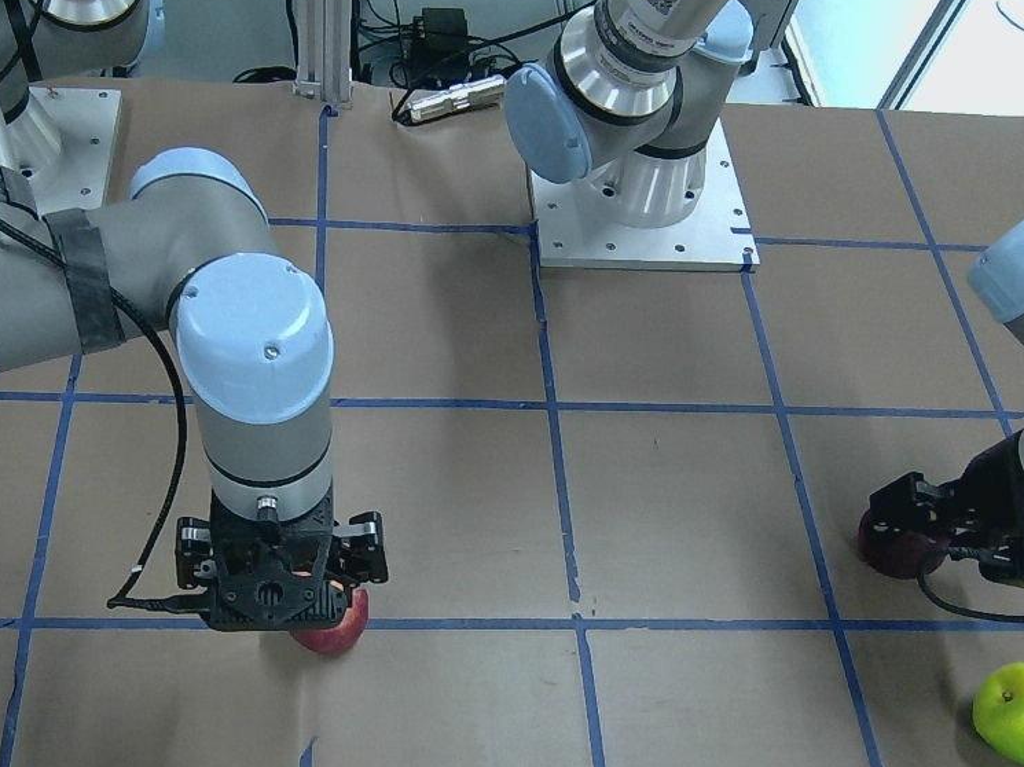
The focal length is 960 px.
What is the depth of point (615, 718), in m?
0.825
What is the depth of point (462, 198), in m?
1.109
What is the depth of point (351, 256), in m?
1.073
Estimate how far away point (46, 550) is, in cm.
87.8
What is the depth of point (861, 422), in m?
0.989
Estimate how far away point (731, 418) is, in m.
0.986
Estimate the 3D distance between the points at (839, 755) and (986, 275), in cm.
40.9
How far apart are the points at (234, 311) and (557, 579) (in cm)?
50.7
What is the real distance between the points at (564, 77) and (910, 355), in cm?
49.6
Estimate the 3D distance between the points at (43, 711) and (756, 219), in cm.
93.9
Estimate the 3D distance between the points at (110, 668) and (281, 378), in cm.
45.4
